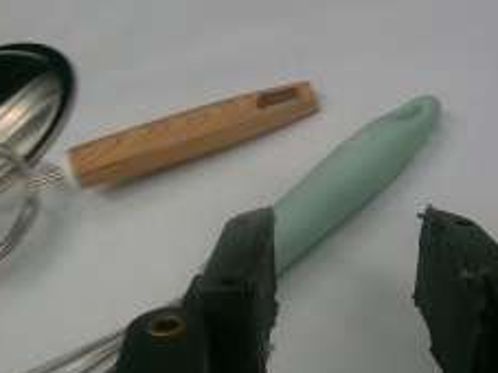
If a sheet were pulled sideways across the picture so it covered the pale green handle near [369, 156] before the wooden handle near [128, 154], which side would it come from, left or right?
right

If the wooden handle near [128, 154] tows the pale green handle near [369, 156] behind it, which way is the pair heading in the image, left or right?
left

